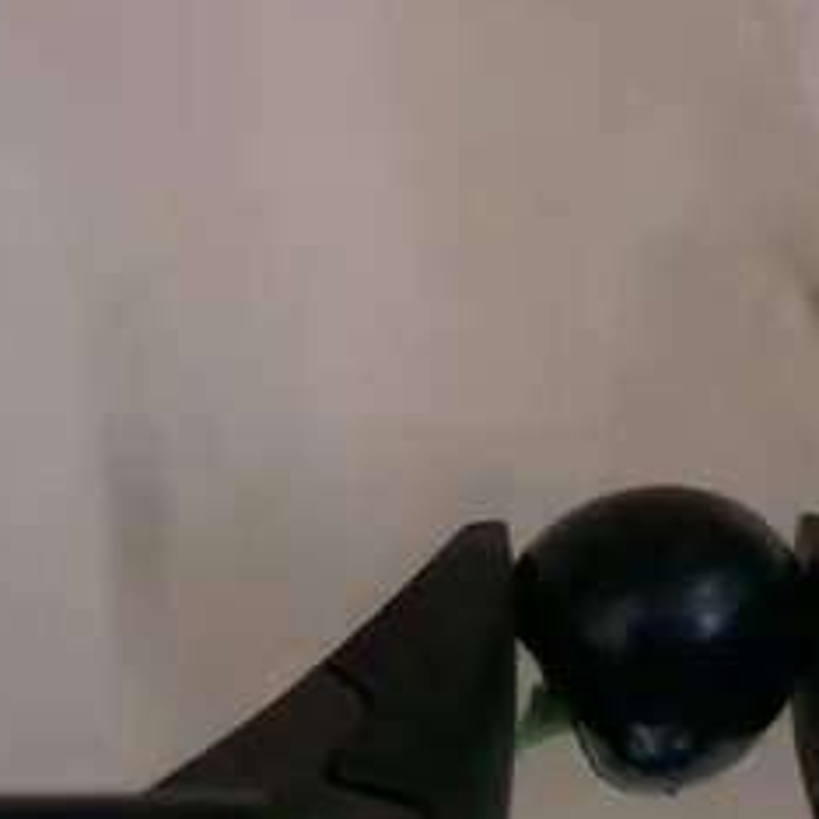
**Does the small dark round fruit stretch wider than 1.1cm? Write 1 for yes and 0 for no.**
1

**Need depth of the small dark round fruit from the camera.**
I'd say 8.9cm.

